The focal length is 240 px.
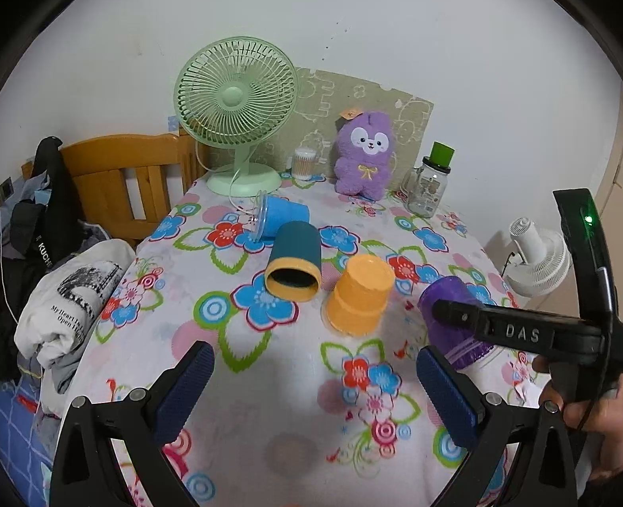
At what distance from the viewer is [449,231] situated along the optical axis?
53.1cm

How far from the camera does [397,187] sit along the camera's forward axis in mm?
661

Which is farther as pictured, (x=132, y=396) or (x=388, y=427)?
(x=388, y=427)

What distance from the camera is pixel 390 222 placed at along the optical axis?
502 millimetres

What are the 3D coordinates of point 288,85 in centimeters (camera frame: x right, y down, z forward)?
(-4.0, -29.1, 34.7)

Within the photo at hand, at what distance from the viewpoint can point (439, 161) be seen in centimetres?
47.1

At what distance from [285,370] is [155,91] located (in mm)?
713

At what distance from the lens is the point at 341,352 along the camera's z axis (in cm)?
25.1

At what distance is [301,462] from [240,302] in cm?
19.4

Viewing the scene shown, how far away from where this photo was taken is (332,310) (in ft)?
0.865

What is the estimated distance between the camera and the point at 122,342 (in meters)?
0.203

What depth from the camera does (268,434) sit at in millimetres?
170

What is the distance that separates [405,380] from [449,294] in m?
0.117

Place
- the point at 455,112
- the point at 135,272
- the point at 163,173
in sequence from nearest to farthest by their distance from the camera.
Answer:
the point at 135,272, the point at 455,112, the point at 163,173

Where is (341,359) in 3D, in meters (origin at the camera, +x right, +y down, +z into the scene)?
(0.032, 0.114, 0.244)

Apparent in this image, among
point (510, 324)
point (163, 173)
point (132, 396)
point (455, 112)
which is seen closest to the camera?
point (132, 396)

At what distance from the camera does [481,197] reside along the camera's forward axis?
0.665 metres

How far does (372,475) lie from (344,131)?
2.006ft

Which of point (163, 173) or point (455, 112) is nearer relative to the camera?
point (455, 112)

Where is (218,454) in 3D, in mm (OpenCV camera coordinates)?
(-82, 171, 145)

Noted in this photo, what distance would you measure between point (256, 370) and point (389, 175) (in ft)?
1.679

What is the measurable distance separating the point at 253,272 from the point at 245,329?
9.1 centimetres

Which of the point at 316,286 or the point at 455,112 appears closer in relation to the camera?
the point at 316,286
